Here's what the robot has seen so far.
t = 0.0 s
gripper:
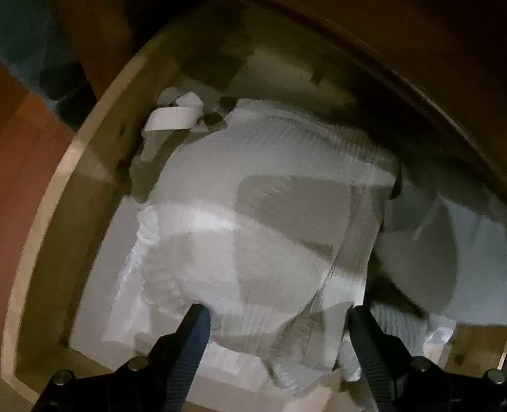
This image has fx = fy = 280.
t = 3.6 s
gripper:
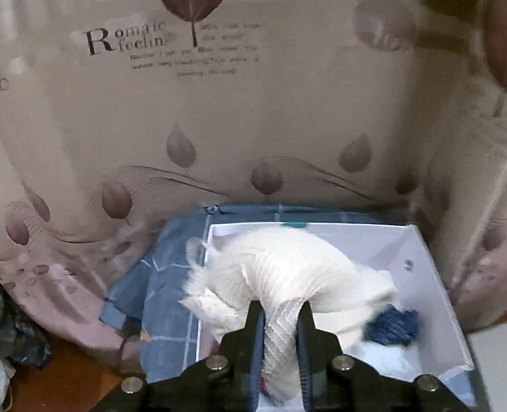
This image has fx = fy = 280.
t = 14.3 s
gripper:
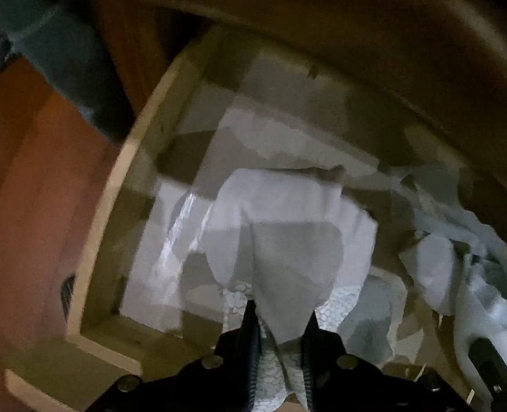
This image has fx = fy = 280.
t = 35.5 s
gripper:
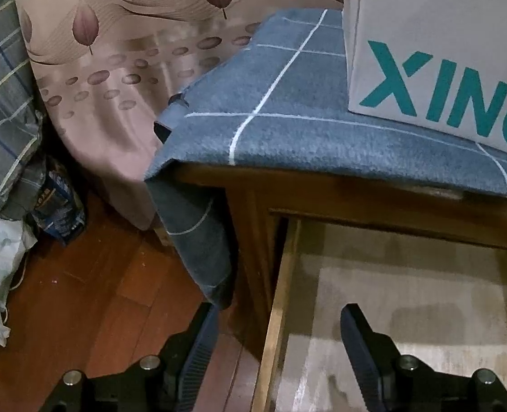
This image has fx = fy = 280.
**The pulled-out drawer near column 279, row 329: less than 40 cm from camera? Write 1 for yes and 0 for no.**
1

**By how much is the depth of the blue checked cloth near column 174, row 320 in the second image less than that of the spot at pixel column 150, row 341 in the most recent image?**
15.8 cm

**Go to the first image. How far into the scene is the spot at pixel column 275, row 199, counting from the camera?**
11.4 cm

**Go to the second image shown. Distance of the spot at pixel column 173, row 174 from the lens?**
49.2 cm

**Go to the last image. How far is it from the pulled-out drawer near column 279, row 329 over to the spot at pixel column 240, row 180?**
13.8 cm

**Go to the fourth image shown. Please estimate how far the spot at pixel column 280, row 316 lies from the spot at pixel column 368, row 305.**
12.6 cm

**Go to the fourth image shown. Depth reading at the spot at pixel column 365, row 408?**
20.9 cm

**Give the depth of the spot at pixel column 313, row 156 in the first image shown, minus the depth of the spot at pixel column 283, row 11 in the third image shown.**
4.0 cm

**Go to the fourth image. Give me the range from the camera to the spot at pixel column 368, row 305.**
28.2 cm

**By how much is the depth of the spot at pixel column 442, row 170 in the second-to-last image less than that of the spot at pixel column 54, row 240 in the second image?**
17.7 cm

